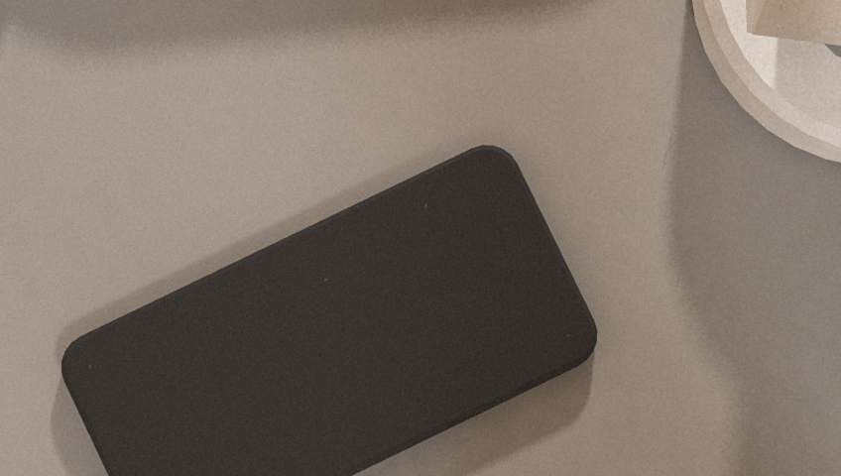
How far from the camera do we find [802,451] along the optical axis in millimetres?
806

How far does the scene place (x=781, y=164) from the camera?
81.5 cm

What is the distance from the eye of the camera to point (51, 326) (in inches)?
31.92

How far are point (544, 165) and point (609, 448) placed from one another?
86 mm

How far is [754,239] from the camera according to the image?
2.665 ft

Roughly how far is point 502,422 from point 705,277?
0.242ft

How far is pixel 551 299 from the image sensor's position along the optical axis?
2.633 feet

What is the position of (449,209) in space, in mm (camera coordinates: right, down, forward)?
(9, -8, 805)

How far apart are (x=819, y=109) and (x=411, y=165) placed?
0.12 m

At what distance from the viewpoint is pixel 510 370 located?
0.80 metres

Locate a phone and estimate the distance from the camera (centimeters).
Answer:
(341, 335), 80.2 centimeters

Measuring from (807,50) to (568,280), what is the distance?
0.10 meters

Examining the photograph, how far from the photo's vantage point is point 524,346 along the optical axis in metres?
0.80

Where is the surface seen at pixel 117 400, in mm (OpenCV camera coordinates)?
(-88, 47, 800)

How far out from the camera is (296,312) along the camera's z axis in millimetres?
803
